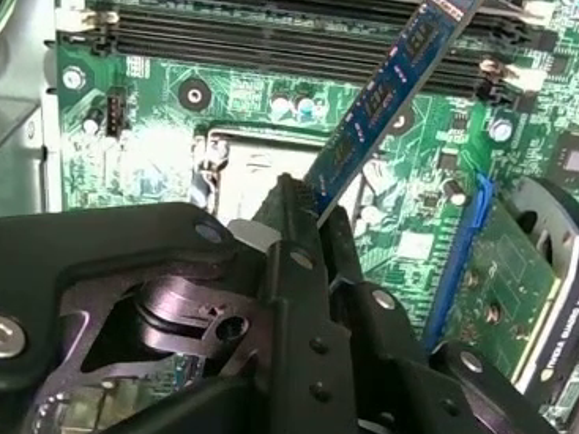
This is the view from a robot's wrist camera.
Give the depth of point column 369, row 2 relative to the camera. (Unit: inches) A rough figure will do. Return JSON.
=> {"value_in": 8}
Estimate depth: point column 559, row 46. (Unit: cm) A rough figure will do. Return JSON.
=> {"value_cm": 23}
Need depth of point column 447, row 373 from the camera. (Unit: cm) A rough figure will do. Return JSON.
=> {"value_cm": 12}
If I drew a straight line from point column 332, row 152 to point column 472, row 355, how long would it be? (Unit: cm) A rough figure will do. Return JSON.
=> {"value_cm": 6}
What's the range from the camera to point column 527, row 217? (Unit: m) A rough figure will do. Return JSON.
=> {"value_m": 0.22}
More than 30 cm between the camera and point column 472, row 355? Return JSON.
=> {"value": false}
